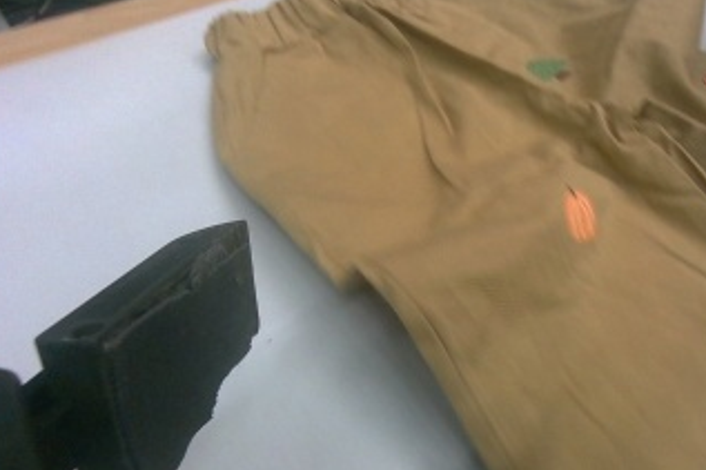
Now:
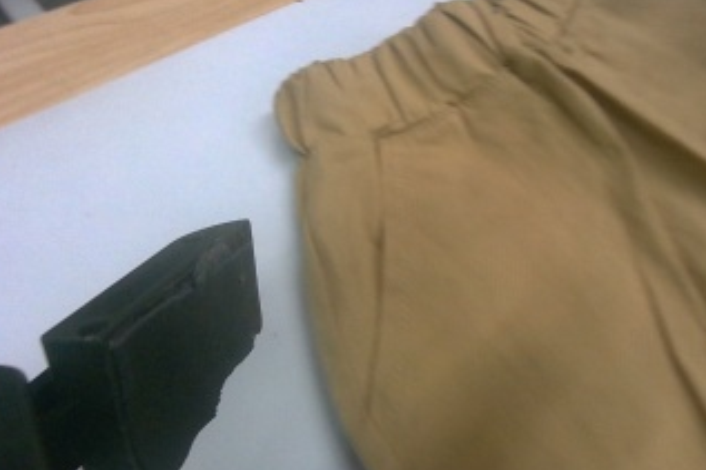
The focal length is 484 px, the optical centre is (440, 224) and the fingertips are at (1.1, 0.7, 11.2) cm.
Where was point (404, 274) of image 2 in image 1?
[273, 111]
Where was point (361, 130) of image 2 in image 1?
[255, 47]
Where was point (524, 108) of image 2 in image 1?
[356, 34]
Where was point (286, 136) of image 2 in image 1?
[209, 52]
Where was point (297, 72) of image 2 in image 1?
[217, 16]
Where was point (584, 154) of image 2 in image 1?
[392, 57]
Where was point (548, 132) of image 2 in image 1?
[371, 46]
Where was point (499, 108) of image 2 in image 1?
[342, 35]
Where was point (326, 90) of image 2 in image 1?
[234, 25]
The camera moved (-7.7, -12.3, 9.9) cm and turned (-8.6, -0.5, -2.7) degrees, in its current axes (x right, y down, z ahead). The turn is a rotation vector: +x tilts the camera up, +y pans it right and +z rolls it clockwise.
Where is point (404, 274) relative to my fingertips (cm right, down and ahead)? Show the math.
In image 1: (273, 111)
Lens distortion: small
Without the rotation = (273, 111) rotated by (8.6, 0.5, 2.7) degrees = (277, 23)
Parallax in y = 23 - 274 = -251 px
Pixels from centre = 23 - 224 = -201 px
Depth = (focal length * move down - pixels from centre * move ahead) / parallax = (484 * (-12.3) - (-201) * 9.9) / (-251) = (-5953.2 - (-1989.9)) / (-251) = -3963.3 / (-251) = 15.8 cm
Right of the camera = (x - centre x) * depth / focal length = (404 - 440) * 15.8 / 484 = -1.2 cm
Down from the camera = (y - centre y) * depth / focal length = (274 - 224) * 15.8 / 484 = 1.6 cm
From the fingertips = (right, down, depth) - fingertips = (-1.2, 1.6, 15.8) - (1.1, 0.7, 11.2) = (-2.3, 0.9, 4.6) cm
Between the fingers? no
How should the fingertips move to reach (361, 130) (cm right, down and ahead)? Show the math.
In image 1: (255, 47)
Lens distortion: small
Without the rotation = (255, 47) rotated by (8.6, 0.5, 2.7) degrees = (258, -49)
Parallax in y = -49 - 130 = -179 px
Pixels from centre = -49 - 224 = -273 px
Depth = (focal length * move down - pixels from centre * move ahead) / parallax = (484 * (-12.3) - (-273) * 9.9) / (-179) = (-5953.2 - (-2702.7)) / (-179) = -3250.5 / (-179) = 18.2 cm
Right of the camera = (x - centre x) * depth / focal length = (361 - 440) * 18.2 / 484 = -3.0 cm
Down from the camera = (y - centre y) * depth / focal length = (130 - 224) * 18.2 / 484 = -3.5 cm
From the fingertips = (right, down, depth) - fingertips = (-3.0, -3.5, 18.2) - (1.1, 0.7, 11.2) = (-4.1, -4.2, 7.0) cm
Between the fingers? no
